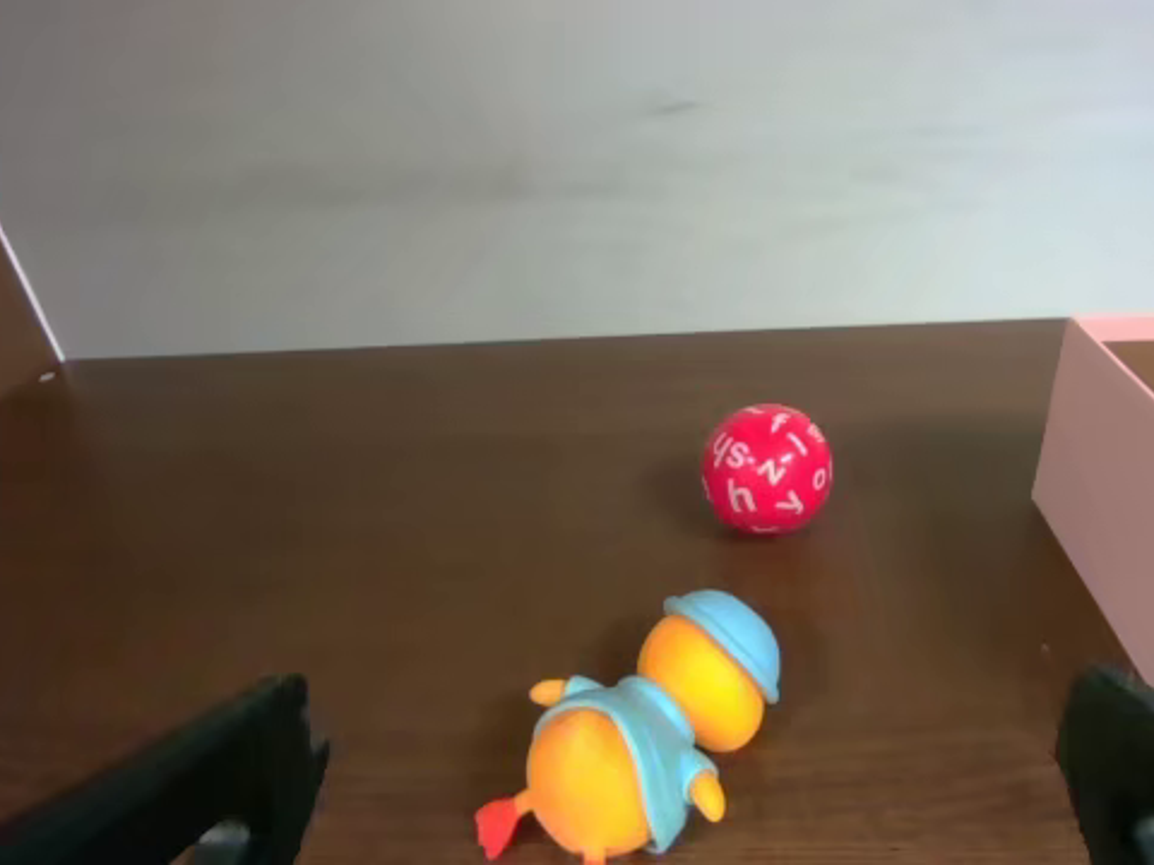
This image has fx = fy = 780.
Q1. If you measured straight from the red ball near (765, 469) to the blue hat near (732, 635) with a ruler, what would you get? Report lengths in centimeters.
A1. 10.7 cm.

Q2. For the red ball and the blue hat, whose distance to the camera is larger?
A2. The red ball.

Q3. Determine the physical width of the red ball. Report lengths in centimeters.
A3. 6.3 cm.

